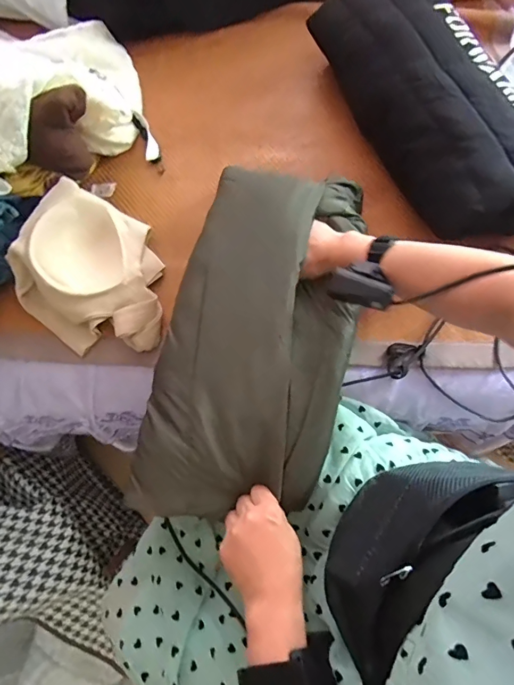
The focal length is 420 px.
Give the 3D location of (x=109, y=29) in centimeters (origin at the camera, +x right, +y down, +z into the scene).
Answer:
(-26.8, -57.0, 77.3)

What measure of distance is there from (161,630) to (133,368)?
335mm

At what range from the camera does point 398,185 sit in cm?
67.6

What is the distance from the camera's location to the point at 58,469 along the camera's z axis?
2.942ft

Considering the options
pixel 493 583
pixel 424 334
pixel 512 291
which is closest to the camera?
pixel 493 583

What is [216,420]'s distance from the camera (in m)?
0.480

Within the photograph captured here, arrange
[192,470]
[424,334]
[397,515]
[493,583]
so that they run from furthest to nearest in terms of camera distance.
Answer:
1. [424,334]
2. [192,470]
3. [397,515]
4. [493,583]

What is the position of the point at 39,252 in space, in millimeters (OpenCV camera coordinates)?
(-297, -122, 579)

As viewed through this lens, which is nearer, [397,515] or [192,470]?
[397,515]

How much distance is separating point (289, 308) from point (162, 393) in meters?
0.185

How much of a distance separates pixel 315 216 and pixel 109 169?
371mm

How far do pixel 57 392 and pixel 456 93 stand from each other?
709 mm

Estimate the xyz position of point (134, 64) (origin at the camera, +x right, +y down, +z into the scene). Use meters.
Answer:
(-0.222, -0.505, 0.769)

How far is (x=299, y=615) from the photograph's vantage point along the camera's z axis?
0.396 m

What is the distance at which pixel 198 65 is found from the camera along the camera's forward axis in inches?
29.43

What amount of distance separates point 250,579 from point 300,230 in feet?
1.324

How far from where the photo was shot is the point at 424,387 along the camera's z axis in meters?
0.598

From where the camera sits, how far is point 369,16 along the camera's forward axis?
637mm

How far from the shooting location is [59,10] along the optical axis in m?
0.766

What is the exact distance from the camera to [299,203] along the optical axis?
21.85 inches

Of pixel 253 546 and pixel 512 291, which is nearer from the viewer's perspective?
pixel 512 291

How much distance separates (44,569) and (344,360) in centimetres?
58.3

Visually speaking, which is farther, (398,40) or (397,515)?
(398,40)
